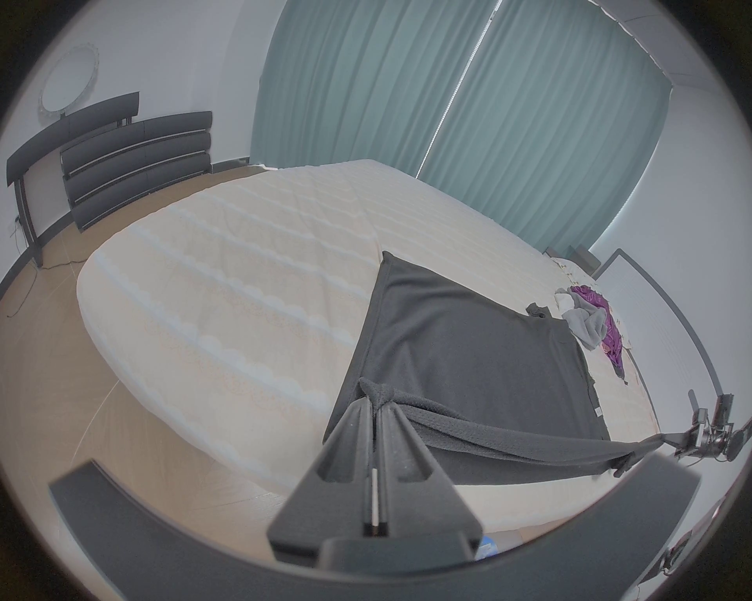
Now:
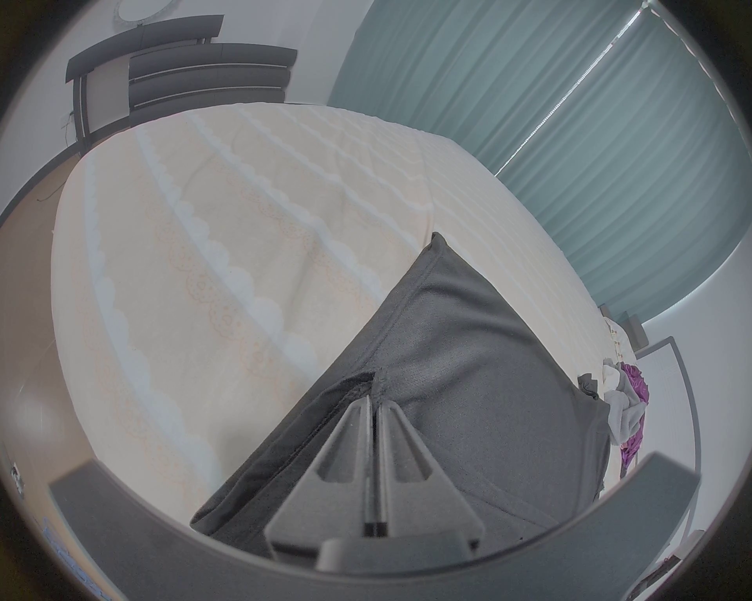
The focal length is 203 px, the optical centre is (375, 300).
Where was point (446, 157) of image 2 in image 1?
[372, 182]
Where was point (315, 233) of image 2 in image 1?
[319, 275]
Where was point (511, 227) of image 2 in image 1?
[438, 221]
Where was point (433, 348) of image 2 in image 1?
[405, 313]
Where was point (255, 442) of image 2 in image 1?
[340, 380]
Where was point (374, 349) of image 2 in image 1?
[376, 321]
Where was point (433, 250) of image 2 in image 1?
[386, 262]
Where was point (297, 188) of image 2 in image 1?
[293, 251]
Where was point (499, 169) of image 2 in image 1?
[419, 168]
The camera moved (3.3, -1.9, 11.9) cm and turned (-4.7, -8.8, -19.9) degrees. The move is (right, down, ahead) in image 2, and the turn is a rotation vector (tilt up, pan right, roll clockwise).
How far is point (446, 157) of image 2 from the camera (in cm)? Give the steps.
Match in image 1: (372, 182)
Lens distortion: too large to triangulate
Depth by eye: about 53.8 cm
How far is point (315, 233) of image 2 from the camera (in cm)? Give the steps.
Match in image 1: (319, 275)
Lens distortion: small
Without the rotation = (319, 275) rotated by (4.7, 8.8, 19.9) degrees = (365, 247)
Parallax in x = 365 - 315 = 50 px
Pixels from centre = 365 - 375 = -10 px
Depth = (focal length * move right - pixels from centre * move ahead) / parallax = (203 * 3.3 - (-10) * 11.9) / 50 = (669.9 - (-119)) / 50 = 788.9 / 50 = 15.8 cm
